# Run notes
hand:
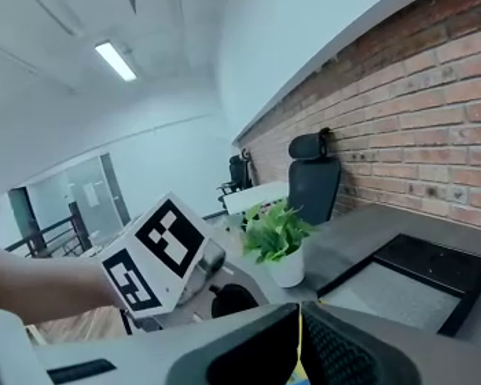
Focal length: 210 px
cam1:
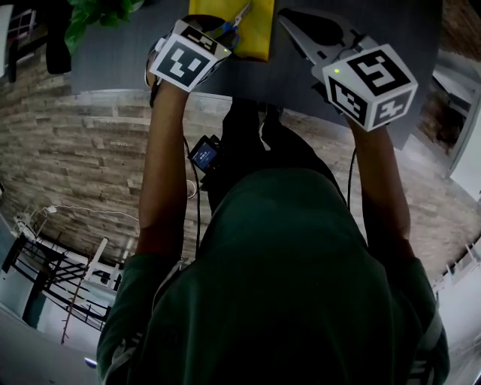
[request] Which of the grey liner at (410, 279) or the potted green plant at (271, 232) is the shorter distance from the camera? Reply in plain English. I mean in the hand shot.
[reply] Looking at the grey liner at (410, 279) and the potted green plant at (271, 232), the camera sits closer to the grey liner.
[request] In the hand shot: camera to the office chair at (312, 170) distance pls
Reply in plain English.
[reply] In camera coordinates, the office chair at (312, 170) has a depth of 1.002 meters.
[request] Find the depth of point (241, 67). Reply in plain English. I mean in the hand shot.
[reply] Relative to the camera, point (241, 67) sits at a depth of 1.792 meters.
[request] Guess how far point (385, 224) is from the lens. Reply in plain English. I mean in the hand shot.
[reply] The range from the camera to point (385, 224) is 0.548 meters.
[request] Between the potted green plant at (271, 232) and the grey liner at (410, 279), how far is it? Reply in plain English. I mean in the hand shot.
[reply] The distance of the grey liner at (410, 279) from the potted green plant at (271, 232) is about 0.305 meters.
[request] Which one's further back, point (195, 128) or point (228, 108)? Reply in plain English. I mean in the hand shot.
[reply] Between point (195, 128) and point (228, 108), the greater distance from the camera belongs to point (195, 128).
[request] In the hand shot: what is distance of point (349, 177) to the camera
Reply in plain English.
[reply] Point (349, 177) sits 0.877 meters from the camera.
